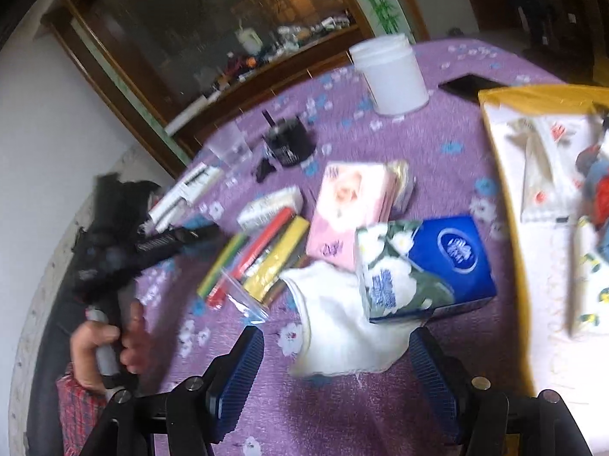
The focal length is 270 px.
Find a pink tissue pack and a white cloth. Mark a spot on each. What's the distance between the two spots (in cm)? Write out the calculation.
Pink tissue pack: pixel (353, 211), depth ~ 18.1 cm
White cloth: pixel (340, 336), depth ~ 14.9 cm
Offset across the image ~ 7.8 cm
Depth offset = 18.1 - 14.9 = 3.2 cm
Straight-line distance = sqrt(offset across the image**2 + depth offset**2) = sqrt(7.8**2 + 3.2**2) = 8.4 cm
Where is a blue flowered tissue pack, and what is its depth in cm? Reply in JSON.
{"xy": [426, 262], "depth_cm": 13.2}
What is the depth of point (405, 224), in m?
0.144
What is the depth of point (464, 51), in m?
0.395
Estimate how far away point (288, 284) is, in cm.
18.5
